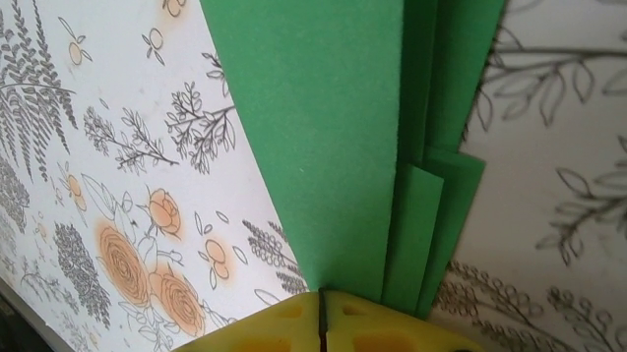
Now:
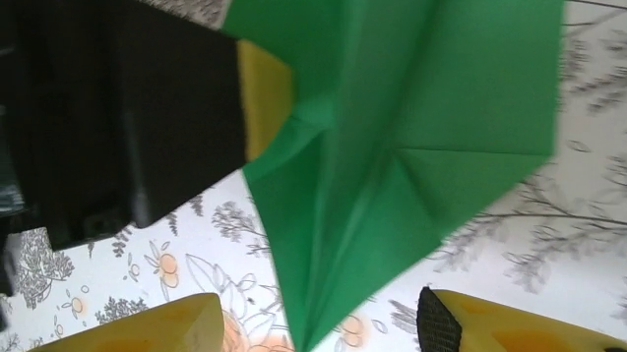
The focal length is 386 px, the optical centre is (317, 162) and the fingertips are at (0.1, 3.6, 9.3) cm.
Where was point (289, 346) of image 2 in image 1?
[175, 275]
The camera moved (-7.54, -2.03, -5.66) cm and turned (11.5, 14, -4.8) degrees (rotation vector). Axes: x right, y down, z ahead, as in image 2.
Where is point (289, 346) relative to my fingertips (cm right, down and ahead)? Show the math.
In image 1: (175, 275)
Lens distortion: small
Corrected for the turn = (175, 275) rotated by (-11.5, -14, 4.8) degrees = (19, 370)
Parallax in x = 19 - 289 = -270 px
Pixels from centre = 19 - 317 = -298 px
Depth = (focal length * move right - pixels from centre * move ahead) / parallax = (386 * (-7.54) - (-298) * (-5.66)) / (-270) = (-2910.44 - 1686.68) / (-270) = -4597.12 / (-270) = 17.0 cm
Right of the camera = (x - centre x) * depth / focal length = (289 - 317) * 17.0 / 386 = -1.2 cm
Down from the camera = (y - centre y) * depth / focal length = (346 - 162) * 17.0 / 386 = 8.1 cm
From the fingertips = (right, down, depth) - fingertips = (-1.2, 8.1, 17.0) - (0.1, 3.6, 9.3) = (-1.3, 4.5, 7.7) cm
Would the fingertips close on that exact spot? no
